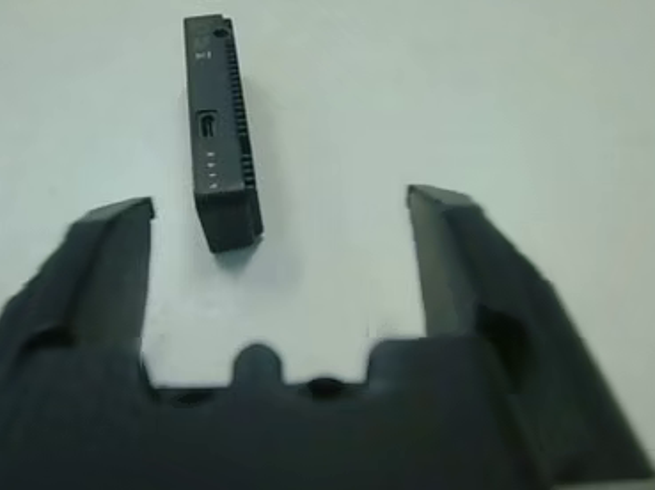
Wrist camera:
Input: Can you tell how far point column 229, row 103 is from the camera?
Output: 157 mm
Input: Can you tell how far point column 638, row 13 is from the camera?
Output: 206 mm
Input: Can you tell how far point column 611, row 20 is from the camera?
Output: 204 mm
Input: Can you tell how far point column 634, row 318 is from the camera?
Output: 141 mm
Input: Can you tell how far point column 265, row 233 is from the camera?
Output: 161 mm
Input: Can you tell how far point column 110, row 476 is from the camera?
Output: 48 mm
